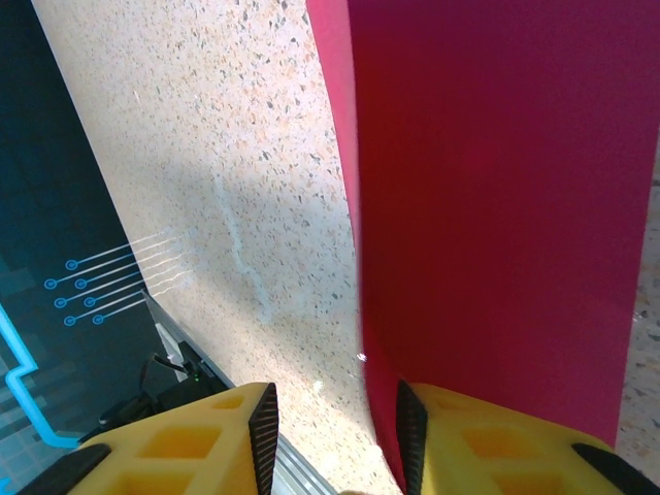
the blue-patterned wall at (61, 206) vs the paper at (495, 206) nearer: The paper.
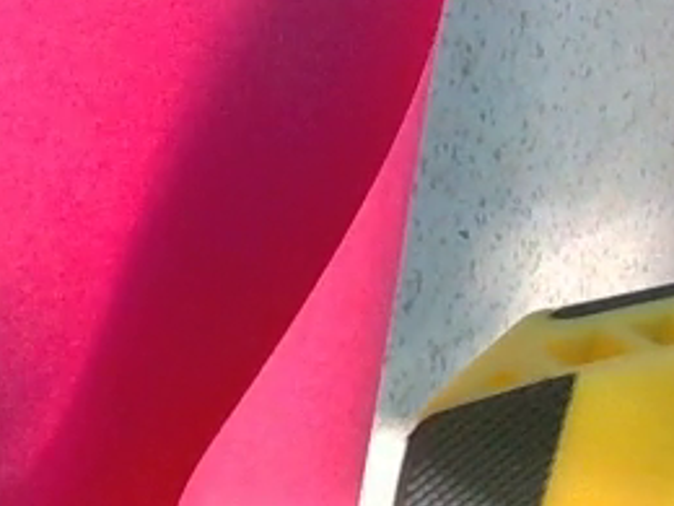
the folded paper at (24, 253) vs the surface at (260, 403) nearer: The folded paper at (24, 253).
